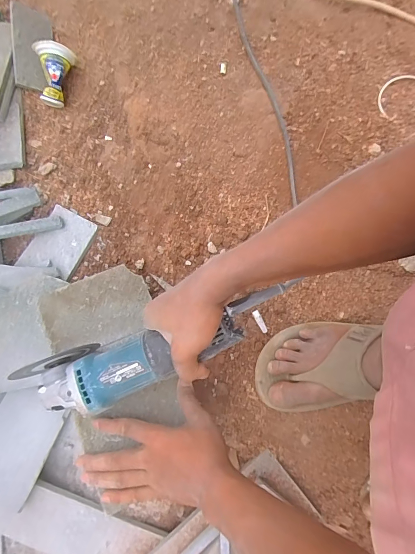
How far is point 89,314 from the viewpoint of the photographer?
18.32 inches

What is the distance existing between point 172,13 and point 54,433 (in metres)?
0.726

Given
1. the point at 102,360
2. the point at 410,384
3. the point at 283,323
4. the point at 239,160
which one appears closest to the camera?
the point at 410,384

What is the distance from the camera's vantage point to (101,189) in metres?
0.556

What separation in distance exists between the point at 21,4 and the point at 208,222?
562 millimetres

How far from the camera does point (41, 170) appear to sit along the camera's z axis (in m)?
0.564

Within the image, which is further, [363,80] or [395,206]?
[363,80]

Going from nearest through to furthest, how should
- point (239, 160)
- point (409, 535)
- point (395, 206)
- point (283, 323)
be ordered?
1. point (409, 535)
2. point (395, 206)
3. point (283, 323)
4. point (239, 160)

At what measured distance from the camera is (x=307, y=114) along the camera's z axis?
0.548 m

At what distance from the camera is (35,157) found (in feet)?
1.863

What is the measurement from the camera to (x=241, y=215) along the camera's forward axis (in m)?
0.539

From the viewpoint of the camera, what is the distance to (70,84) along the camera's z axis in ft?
2.021

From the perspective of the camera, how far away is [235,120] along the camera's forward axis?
1.795ft

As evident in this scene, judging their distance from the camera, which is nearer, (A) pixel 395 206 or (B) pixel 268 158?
(A) pixel 395 206

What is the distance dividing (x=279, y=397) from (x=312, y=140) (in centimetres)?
41.5

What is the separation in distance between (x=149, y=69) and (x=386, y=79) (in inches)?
16.13

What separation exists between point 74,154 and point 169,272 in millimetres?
273

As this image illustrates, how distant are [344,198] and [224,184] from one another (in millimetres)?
321

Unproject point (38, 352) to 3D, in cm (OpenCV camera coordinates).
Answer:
(-25.0, 11.2, 48.1)

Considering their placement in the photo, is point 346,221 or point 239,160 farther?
point 239,160

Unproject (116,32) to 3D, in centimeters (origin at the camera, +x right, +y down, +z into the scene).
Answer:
(-16.6, -44.5, 59.3)

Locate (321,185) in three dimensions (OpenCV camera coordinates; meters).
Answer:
(0.195, -0.156, 0.554)

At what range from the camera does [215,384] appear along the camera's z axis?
507mm
